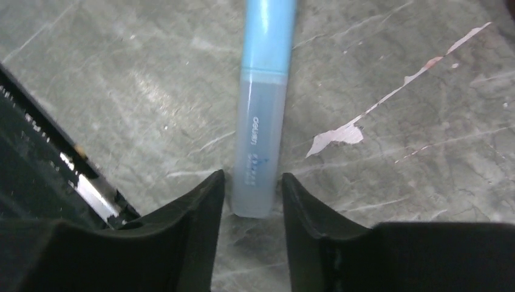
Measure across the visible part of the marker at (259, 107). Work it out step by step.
True size ≈ 2.3 cm
Edges: (238, 106), (283, 109)
Size in pixels = √((283 - 238)² + (109 - 106)²) = 45 px
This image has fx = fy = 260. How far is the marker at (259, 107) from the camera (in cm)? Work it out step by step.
Depth = focal length × true size / size in pixels = 260 × 2.3 / 45 = 13.3 cm
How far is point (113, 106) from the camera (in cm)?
14.7
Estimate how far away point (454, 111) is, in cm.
14.3
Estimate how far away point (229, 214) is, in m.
0.158
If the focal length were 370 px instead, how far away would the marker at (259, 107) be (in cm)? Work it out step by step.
Depth = focal length × true size / size in pixels = 370 × 2.3 / 45 = 18.9 cm
